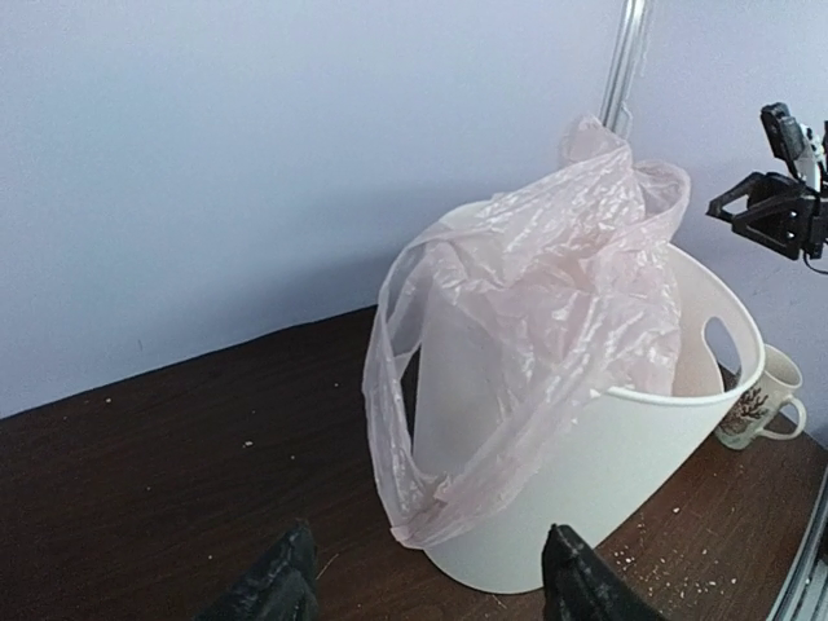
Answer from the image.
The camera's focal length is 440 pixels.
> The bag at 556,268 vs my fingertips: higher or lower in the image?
In the image, the bag at 556,268 appears higher than the fingertips.
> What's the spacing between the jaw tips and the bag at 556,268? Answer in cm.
It measures 18.5 centimetres.
